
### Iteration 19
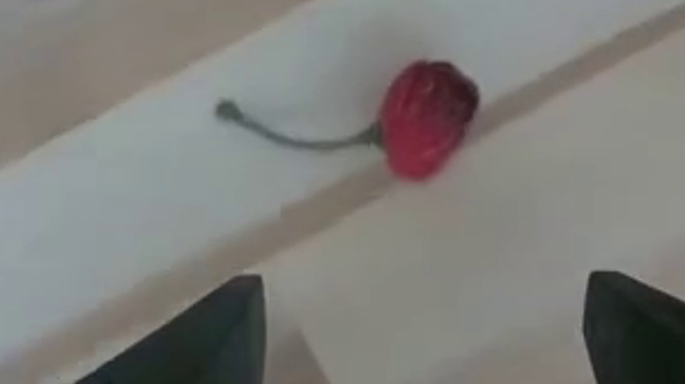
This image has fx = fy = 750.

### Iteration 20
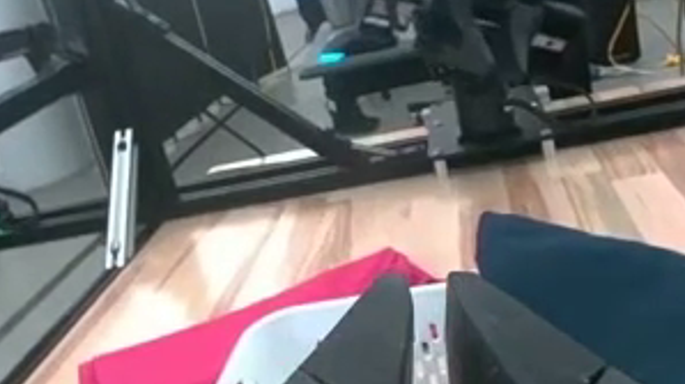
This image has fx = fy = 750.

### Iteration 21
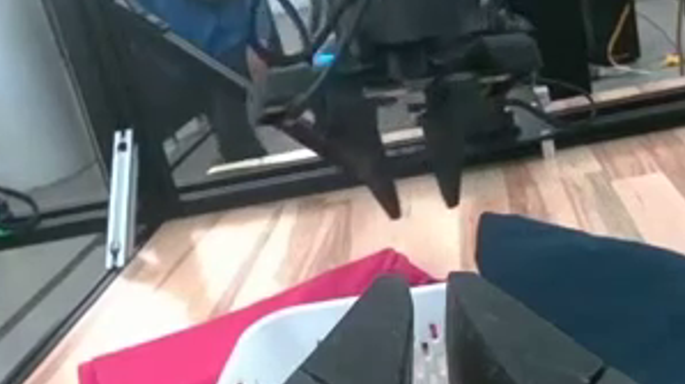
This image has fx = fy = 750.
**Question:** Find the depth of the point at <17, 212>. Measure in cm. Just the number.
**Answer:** 86.9

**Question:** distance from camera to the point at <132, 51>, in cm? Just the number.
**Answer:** 77.3

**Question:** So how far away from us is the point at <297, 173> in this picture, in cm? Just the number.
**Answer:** 80.8

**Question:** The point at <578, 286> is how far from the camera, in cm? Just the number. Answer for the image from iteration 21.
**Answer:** 30.6

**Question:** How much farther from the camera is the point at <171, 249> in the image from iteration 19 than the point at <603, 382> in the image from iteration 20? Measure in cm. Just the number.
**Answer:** 8.8

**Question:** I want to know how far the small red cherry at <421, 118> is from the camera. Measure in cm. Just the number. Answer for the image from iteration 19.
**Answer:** 14.5

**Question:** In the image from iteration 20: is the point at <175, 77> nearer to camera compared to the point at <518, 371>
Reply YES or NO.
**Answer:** NO

